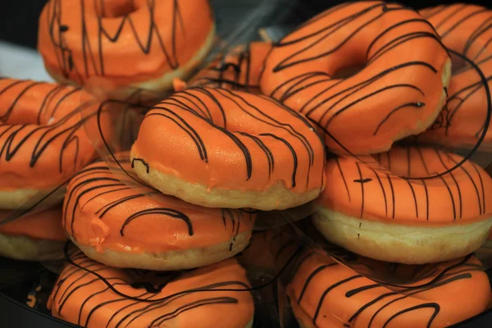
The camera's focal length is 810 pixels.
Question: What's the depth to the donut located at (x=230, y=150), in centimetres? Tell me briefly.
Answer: Estimated at 37.0cm.

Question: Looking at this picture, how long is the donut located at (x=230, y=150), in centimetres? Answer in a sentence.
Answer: I'd say 8.8cm.

